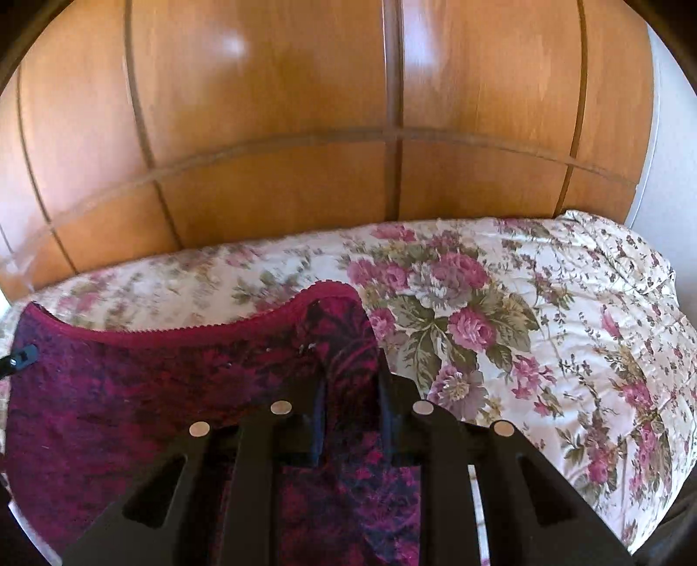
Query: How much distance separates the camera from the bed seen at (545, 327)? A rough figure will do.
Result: 25 centimetres
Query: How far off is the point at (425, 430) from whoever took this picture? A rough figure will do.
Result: 7 centimetres
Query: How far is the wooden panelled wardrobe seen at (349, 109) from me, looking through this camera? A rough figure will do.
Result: 30 centimetres
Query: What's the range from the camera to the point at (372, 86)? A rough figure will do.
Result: 28 centimetres
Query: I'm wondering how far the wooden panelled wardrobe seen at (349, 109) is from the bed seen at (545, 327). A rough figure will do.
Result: 37 centimetres
